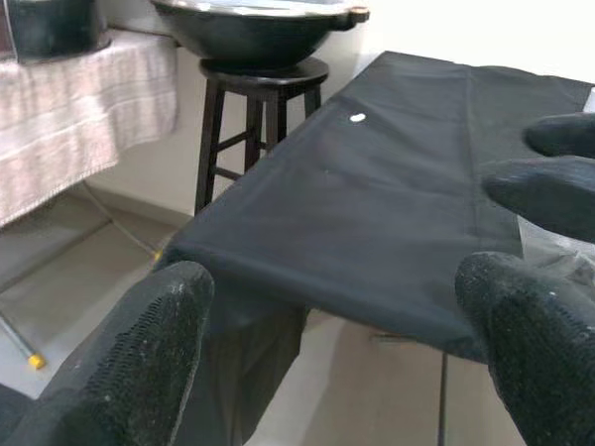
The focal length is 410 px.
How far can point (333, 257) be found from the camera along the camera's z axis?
0.263 metres

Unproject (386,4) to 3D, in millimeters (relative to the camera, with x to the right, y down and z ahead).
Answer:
(190, -468, 850)

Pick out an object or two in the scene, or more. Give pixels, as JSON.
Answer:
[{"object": "black wok", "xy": [250, 25]}, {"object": "clear plastic bag", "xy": [574, 257]}]

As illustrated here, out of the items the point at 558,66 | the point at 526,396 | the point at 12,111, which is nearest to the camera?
the point at 526,396

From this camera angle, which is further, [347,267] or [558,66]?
[558,66]

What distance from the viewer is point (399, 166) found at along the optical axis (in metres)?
0.384

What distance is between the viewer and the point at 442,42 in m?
0.850

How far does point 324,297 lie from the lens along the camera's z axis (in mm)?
239

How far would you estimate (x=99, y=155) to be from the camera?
28.84 inches

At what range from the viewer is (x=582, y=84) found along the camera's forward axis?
767 millimetres

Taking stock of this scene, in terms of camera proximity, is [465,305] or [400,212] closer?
[465,305]

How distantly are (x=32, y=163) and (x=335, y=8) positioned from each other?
22.08 inches

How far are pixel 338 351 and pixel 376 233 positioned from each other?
0.730 m

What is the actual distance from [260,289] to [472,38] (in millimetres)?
821

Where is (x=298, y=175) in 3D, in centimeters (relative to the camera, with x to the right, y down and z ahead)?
(0.1, -4.1, 35.0)

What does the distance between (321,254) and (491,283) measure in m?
0.183

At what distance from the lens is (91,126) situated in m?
0.702

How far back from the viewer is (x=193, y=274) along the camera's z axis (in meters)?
0.093
